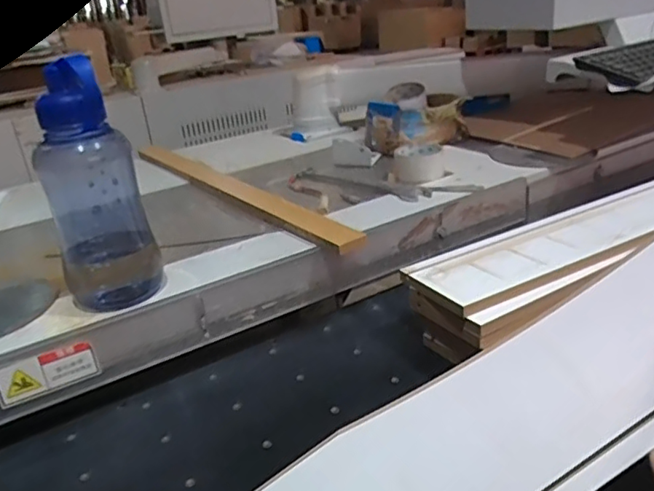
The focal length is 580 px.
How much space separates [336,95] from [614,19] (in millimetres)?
552

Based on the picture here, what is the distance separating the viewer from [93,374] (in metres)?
0.64

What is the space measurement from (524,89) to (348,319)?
30.84 inches

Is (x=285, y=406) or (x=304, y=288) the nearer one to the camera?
(x=285, y=406)

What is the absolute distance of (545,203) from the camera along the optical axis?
3.101ft

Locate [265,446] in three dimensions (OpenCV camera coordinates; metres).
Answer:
(-0.062, 0.203, 0.588)

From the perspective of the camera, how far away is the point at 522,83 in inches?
50.16

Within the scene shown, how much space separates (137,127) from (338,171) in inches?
62.19

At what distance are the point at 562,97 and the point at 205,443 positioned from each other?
1075 millimetres

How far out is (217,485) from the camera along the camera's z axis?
54.6 centimetres

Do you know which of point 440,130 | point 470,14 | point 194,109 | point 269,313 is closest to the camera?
point 269,313

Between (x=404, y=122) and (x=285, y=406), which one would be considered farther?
(x=404, y=122)

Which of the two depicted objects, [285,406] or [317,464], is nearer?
[317,464]

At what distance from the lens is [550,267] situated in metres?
0.69

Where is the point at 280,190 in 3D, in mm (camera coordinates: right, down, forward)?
(-81, -95, 1000)

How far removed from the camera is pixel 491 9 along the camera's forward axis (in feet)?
3.87

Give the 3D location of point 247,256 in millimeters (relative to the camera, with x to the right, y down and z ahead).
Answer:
(-103, 15, 758)

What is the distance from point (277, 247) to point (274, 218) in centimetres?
9.0

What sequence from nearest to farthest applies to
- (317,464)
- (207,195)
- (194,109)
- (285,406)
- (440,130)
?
(317,464), (285,406), (207,195), (440,130), (194,109)

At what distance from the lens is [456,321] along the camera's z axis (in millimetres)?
642

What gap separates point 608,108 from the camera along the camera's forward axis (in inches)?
49.90

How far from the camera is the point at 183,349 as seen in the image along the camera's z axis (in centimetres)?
70.0

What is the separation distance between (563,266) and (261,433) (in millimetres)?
401
